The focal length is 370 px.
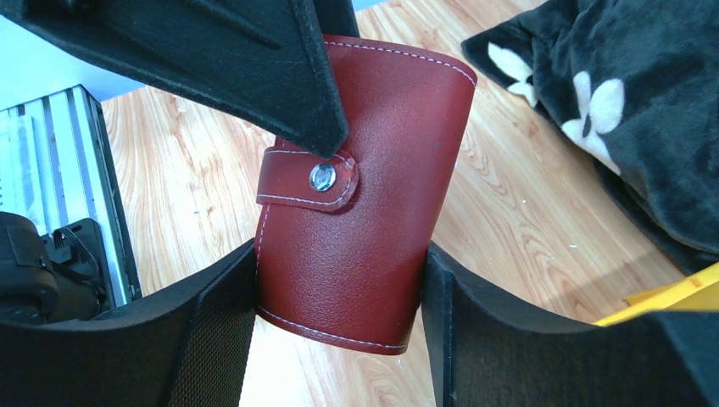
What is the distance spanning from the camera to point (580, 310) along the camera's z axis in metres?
0.337

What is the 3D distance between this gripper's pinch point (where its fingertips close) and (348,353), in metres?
0.213

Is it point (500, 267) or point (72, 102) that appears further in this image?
point (72, 102)

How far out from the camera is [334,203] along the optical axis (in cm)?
11.5

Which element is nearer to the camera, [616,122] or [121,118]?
[616,122]

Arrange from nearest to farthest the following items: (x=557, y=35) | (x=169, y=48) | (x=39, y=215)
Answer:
(x=169, y=48)
(x=39, y=215)
(x=557, y=35)

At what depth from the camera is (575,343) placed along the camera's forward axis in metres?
0.045

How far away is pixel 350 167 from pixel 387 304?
0.149 feet

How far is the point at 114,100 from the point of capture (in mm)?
467

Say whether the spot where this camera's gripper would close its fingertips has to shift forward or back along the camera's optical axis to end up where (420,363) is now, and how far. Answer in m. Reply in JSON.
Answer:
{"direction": "forward", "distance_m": 0.172}

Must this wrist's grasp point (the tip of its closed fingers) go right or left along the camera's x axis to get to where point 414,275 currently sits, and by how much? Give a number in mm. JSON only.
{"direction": "right", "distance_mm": 25}

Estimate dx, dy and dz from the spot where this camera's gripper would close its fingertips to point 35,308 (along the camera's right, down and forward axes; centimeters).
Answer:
(-21.5, 5.4, 10.0)

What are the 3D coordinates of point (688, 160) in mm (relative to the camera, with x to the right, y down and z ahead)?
(252, -31, 274)

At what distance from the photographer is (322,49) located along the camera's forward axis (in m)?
0.093

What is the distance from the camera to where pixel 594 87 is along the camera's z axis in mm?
336

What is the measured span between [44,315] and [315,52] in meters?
0.300

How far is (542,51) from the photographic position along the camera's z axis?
17.53 inches

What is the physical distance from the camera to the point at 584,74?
351 mm

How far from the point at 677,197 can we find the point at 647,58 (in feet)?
0.376

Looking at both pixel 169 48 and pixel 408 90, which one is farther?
pixel 408 90

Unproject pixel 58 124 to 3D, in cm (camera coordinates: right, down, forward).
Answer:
(-37.3, -9.7, 45.2)

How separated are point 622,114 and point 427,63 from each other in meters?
0.274

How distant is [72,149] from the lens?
43.5cm

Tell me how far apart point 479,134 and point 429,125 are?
0.333 m

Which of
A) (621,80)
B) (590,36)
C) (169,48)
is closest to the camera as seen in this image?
(169,48)

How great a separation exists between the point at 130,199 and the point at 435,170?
0.394 meters

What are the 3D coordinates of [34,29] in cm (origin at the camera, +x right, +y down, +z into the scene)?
(-6.8, -3.6, 7.7)
